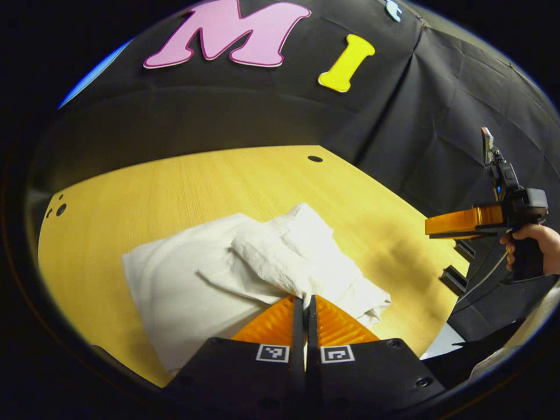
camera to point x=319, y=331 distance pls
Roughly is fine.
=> 8 centimeters
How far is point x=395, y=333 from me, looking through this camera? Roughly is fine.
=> 16 centimeters
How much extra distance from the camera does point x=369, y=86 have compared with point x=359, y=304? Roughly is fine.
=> 33 centimeters
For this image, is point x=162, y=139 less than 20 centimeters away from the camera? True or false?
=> false
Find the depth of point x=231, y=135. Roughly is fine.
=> 52 centimeters
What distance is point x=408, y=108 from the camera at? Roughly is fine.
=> 58 centimeters
